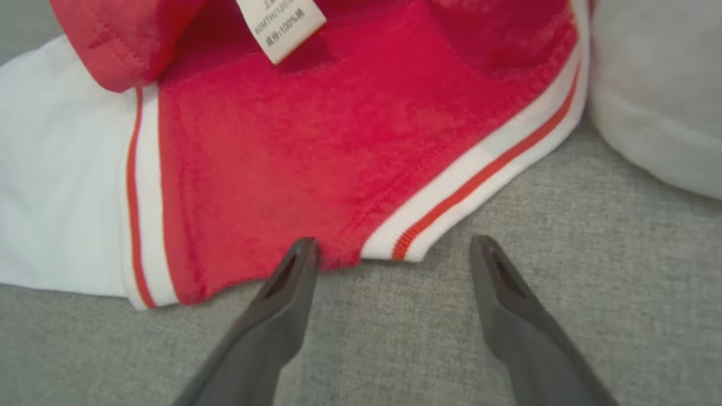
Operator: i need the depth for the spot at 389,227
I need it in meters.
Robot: Approximately 0.105 m.
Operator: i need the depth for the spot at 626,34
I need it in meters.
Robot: Approximately 0.078 m.
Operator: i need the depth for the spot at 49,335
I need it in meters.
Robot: Approximately 0.142 m.
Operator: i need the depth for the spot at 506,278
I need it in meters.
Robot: Approximately 0.091 m.
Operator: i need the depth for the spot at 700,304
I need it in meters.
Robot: Approximately 0.085 m.
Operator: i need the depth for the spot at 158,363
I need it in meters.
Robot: Approximately 0.123 m.
